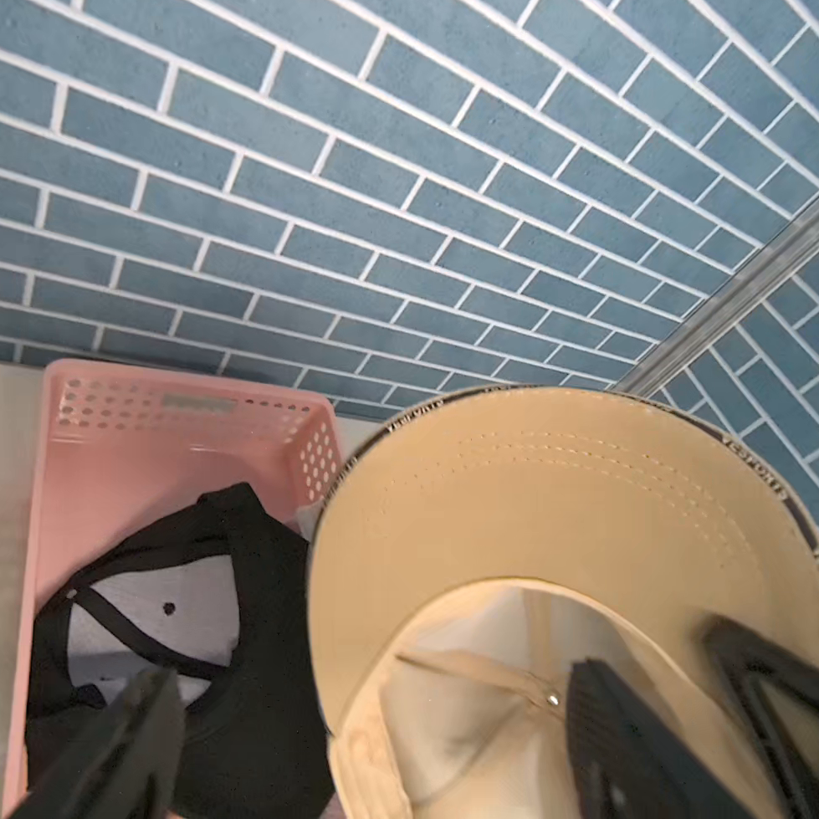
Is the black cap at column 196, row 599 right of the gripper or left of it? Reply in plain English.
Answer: Aligning the TCP with the black cap at column 196, row 599 requires a shift to the left.
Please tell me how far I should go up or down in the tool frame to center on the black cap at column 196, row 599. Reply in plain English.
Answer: The up/down move of the end effector in its own frame that lines it up with the black cap at column 196, row 599 is 26.4 centimetres down.
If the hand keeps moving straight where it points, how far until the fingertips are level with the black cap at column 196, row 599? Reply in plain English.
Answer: Moving straight along its axis, the tool tip reaches the level of the black cap at column 196, row 599 after 24.3 centimetres.
